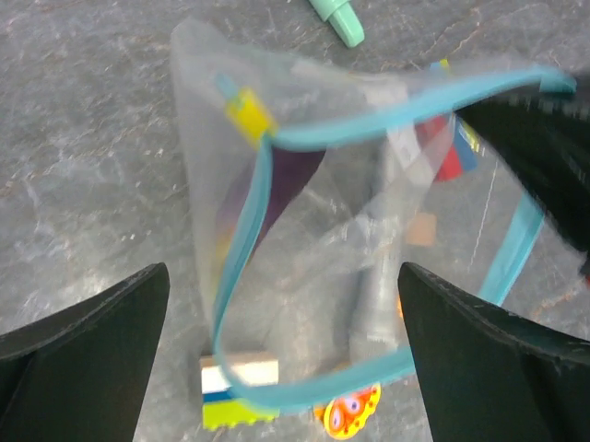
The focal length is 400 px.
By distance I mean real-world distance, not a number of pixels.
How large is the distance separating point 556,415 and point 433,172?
370 millimetres

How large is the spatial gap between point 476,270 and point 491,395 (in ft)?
1.262

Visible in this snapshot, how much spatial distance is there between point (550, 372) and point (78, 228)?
34.1 centimetres

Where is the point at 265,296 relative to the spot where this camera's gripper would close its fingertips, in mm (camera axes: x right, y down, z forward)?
(-23, 51, 218)

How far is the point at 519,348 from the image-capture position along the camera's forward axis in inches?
2.89

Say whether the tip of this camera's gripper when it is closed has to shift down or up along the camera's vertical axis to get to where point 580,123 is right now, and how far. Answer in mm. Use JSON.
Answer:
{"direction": "up", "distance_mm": 52}

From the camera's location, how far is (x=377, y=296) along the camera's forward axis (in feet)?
1.188

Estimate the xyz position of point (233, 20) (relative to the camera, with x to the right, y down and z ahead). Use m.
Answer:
(-0.057, -0.185, 0.365)

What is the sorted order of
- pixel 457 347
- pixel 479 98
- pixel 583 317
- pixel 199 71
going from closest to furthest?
pixel 457 347 < pixel 479 98 < pixel 199 71 < pixel 583 317

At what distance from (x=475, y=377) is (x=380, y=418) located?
35.1 centimetres

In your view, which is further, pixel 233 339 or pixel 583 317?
pixel 583 317

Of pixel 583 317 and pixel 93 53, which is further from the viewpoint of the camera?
pixel 583 317

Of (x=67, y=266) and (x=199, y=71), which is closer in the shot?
(x=67, y=266)

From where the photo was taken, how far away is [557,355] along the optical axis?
66mm

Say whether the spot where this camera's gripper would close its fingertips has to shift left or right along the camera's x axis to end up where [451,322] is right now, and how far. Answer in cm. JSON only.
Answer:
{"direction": "right", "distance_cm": 4.4}

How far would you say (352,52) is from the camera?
398 millimetres

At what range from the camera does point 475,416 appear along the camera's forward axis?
90 mm

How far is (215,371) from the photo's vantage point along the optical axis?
1.061 feet

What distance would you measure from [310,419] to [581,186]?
31.8 cm

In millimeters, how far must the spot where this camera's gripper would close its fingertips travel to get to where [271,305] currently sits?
228

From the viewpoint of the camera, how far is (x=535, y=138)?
153 mm

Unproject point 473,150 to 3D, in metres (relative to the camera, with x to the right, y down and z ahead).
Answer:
(0.190, -0.075, 0.428)

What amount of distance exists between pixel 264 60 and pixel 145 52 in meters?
0.106

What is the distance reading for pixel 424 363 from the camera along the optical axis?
0.400 feet

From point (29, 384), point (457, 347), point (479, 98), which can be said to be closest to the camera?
point (29, 384)

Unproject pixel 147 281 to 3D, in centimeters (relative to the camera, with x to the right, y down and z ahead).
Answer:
(-4.6, 1.9, 12.3)

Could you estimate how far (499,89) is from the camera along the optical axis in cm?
15.5
